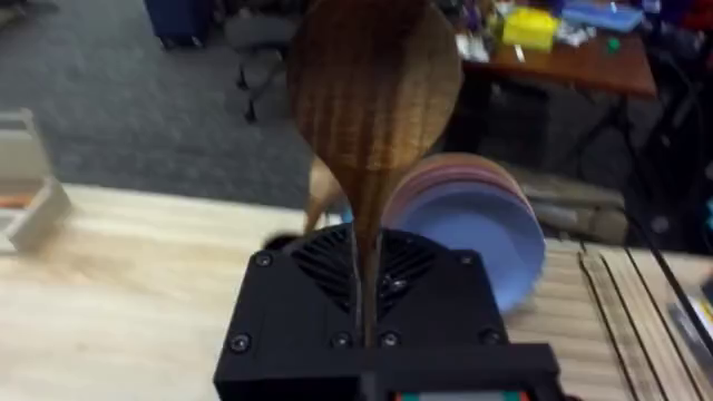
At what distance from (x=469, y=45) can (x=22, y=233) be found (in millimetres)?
1366

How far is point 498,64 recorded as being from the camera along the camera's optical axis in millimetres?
1402

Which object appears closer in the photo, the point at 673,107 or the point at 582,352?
the point at 582,352

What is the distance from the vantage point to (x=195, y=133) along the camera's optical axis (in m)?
2.587

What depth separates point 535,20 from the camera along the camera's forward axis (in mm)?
1530

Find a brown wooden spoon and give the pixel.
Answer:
(372, 84)

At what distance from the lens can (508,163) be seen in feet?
7.909

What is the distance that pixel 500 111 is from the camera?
2.851 meters

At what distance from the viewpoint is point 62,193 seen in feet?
2.156

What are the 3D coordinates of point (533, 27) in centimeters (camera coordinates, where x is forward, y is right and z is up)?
(147.0, 62.0, 60.6)

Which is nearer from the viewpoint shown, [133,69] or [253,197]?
[253,197]

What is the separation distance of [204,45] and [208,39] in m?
0.126

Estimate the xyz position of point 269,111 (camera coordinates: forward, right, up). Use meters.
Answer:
(2.831, -0.641, 0.576)

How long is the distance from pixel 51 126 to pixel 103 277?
2669mm

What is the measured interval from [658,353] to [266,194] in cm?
188.9

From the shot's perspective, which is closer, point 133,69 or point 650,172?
point 650,172

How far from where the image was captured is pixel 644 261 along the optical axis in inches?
23.84

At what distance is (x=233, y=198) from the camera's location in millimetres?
2121
